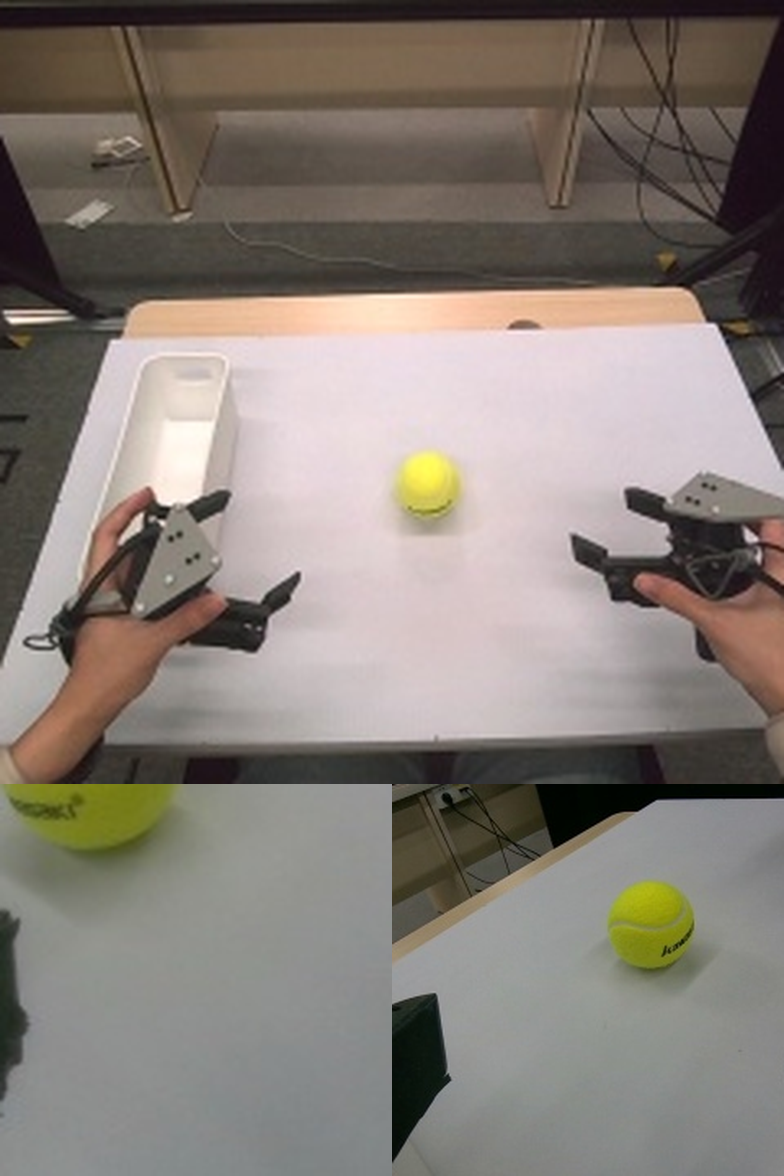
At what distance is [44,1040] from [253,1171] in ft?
0.247

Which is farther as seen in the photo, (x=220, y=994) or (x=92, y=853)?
(x=92, y=853)

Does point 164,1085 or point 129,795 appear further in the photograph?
point 129,795

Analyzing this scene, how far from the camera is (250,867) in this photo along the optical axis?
0.851ft

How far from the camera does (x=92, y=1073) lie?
0.695 feet

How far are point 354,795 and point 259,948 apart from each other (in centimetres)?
8.9

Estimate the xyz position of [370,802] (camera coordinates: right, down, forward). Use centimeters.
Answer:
(7.0, -7.1, 27.5)

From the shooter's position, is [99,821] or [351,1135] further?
[99,821]

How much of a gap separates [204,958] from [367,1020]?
56 mm

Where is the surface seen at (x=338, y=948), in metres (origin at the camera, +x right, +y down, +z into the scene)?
(0.047, -0.010, 0.231)

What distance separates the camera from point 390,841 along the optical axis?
0.856 ft

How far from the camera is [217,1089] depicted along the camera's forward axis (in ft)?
0.671

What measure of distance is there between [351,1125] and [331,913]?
78 millimetres

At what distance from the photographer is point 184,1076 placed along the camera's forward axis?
0.208 m

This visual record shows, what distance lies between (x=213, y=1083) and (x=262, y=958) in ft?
0.155

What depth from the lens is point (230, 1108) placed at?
0.200 meters

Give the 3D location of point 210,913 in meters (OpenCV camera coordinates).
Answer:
(0.005, -0.024, 0.247)

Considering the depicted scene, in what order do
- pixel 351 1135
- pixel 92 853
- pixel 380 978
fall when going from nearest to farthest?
pixel 351 1135, pixel 380 978, pixel 92 853

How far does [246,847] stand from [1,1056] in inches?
7.50

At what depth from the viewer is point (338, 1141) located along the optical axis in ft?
0.628

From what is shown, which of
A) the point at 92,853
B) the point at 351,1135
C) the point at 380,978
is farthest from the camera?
the point at 92,853

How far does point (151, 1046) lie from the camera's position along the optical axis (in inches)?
8.49

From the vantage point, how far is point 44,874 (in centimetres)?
26.8
